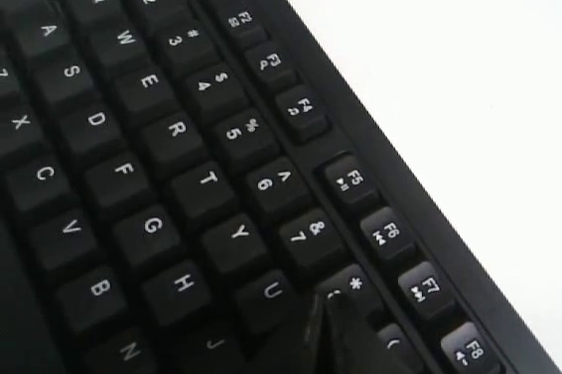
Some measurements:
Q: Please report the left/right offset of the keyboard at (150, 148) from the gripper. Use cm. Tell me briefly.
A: 4.9 cm to the left, approximately.
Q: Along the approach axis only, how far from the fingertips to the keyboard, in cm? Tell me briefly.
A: 3.9 cm more.
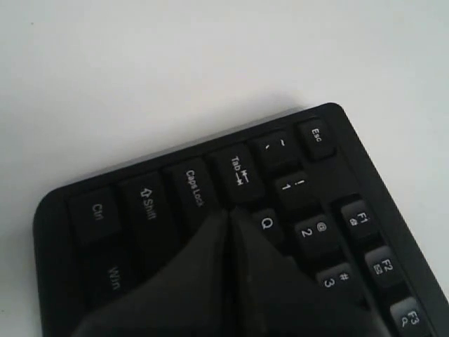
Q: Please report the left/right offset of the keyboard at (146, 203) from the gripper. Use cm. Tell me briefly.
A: 3.1 cm to the left, approximately.
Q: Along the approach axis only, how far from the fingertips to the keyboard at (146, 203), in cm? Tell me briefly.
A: 1.9 cm more.
